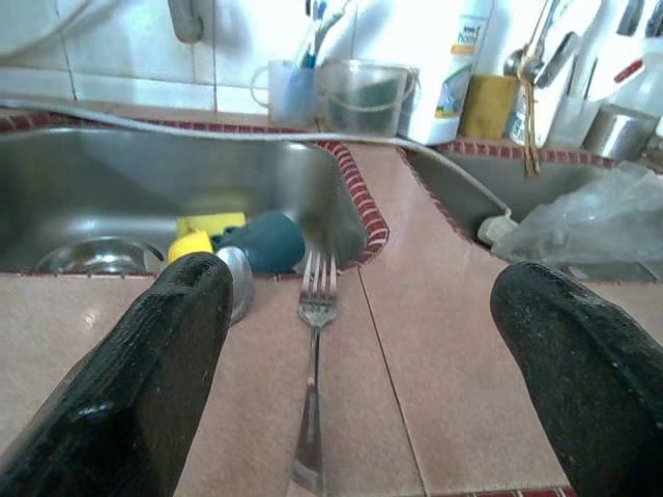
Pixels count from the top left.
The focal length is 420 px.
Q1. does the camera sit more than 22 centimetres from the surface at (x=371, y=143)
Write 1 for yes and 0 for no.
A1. 1

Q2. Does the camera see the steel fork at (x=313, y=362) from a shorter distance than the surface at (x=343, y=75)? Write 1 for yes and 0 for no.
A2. 1

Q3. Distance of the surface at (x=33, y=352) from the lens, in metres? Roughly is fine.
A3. Approx. 0.21 metres.

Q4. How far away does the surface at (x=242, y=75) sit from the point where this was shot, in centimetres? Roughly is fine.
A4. Approx. 59 centimetres.

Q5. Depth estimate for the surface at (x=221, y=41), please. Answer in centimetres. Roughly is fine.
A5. Approx. 56 centimetres.

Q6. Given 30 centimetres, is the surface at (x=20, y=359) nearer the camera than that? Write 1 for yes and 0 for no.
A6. 1

